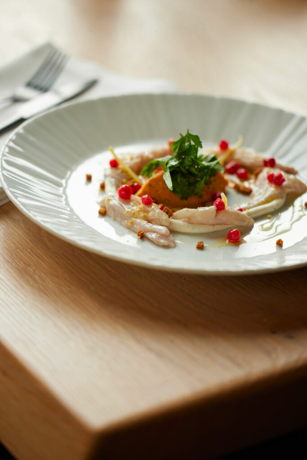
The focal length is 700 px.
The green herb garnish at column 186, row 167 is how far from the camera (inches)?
22.6

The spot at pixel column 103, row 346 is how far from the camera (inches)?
17.6

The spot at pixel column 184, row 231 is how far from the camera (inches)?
21.0

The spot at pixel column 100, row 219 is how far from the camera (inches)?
21.1

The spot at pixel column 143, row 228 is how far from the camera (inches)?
20.6

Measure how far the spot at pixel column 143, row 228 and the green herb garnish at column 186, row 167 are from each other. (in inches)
3.1

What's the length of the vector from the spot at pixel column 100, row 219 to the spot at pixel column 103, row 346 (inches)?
4.7

